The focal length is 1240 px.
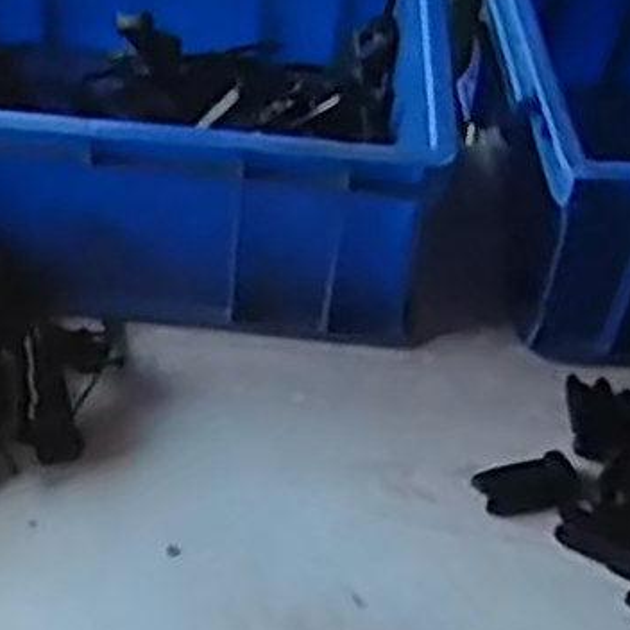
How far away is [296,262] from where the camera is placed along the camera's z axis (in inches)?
24.46

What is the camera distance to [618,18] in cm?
78.0

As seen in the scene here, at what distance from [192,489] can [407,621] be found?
111 millimetres

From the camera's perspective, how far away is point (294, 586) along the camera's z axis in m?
0.55

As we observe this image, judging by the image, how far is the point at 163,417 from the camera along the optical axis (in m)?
0.60

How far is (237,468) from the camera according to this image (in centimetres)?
59.0

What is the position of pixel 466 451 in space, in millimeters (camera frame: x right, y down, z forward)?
(71, 65, 614)

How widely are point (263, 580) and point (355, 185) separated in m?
0.18

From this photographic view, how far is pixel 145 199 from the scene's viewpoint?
0.60 metres

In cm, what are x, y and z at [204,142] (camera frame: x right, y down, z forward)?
(-5.1, -8.0, 56.8)

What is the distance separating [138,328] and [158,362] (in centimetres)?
2.6

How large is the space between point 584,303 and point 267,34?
286 millimetres

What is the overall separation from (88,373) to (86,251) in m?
0.06

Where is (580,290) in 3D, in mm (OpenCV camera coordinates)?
(129, -13, 636)

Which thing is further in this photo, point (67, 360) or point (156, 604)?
point (67, 360)

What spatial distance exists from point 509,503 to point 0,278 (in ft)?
0.89

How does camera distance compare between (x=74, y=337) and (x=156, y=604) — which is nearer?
(x=156, y=604)

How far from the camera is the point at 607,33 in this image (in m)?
0.79

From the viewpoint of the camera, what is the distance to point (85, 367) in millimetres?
609

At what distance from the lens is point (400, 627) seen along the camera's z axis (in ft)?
1.78
